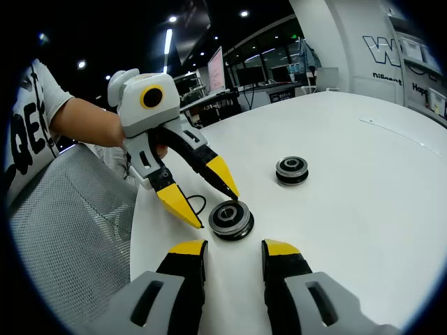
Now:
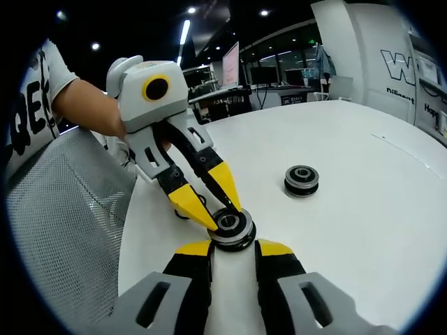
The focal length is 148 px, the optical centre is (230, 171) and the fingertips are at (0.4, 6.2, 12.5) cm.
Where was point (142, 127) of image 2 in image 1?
[140, 132]
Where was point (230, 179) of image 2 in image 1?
[226, 170]
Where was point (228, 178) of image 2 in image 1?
[225, 169]
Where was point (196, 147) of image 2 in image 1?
[193, 146]
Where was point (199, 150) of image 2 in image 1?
[195, 148]
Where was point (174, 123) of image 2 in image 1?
[170, 127]
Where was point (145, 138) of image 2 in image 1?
[141, 143]
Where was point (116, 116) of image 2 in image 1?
[116, 127]
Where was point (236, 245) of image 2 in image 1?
[235, 234]
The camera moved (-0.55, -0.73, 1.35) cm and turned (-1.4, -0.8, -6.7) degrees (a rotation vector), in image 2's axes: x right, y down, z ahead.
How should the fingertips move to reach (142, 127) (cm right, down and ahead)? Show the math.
Same point in image 1: (140, 132)
Lens distortion: too large to triangulate
Estimated depth: about 13.3 cm
Right of the camera: about -9.3 cm
Down from the camera: about -4.7 cm
Offset = (right, down, depth) - fingertips = (-9.3, -4.7, 13.3) - (0.4, 6.2, 12.5) = (-9.7, -10.9, 0.8) cm
Is that point where the fingertips would close? no
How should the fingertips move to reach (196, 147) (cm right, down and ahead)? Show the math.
Same point in image 1: (193, 146)
Lens distortion: small
Without the rotation = (193, 146) rotated by (1.4, 0.8, 6.7) degrees = (198, 138)
Shift in y = 138 - 147 = -9 px, too small to triangulate
Estimated depth: about 14.1 cm
Right of the camera = (x - centre x) * depth / focal length = (196 - 230) * 14.1 / 148 = -3.2 cm
Down from the camera = (y - centre y) * depth / focal length = (147 - 171) * 14.1 / 148 = -2.3 cm
Offset = (right, down, depth) - fingertips = (-3.2, -2.3, 14.1) - (0.4, 6.2, 12.5) = (-3.6, -8.5, 1.6) cm
Is that point where the fingertips would close? no
